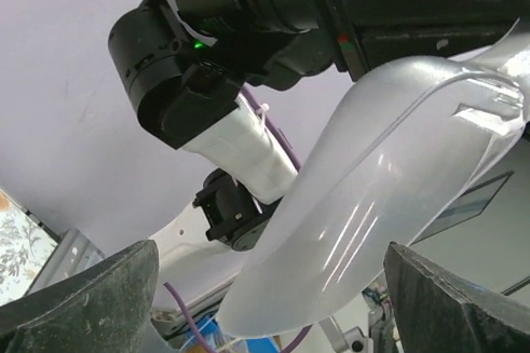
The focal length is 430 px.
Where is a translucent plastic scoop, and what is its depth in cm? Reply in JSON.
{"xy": [424, 125], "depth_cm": 14.2}
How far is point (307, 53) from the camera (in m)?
0.288
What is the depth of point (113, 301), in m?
0.110
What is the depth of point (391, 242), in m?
0.146
